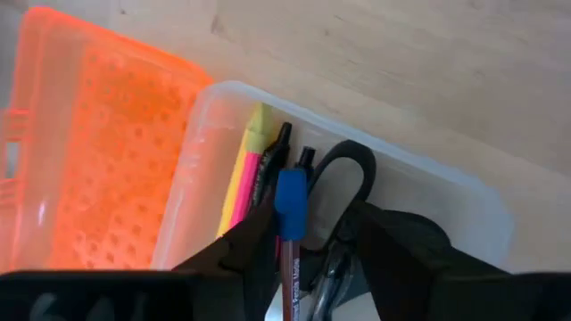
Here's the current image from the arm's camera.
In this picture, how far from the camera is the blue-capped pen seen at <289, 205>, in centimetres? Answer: approx. 9.5 cm
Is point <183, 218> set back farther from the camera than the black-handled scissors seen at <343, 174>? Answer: yes
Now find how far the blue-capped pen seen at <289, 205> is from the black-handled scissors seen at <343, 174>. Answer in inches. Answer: approx. 2.0 in
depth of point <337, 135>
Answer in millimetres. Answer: approx. 139 mm
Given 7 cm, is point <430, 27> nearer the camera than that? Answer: no
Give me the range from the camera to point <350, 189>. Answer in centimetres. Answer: approx. 13.6 cm
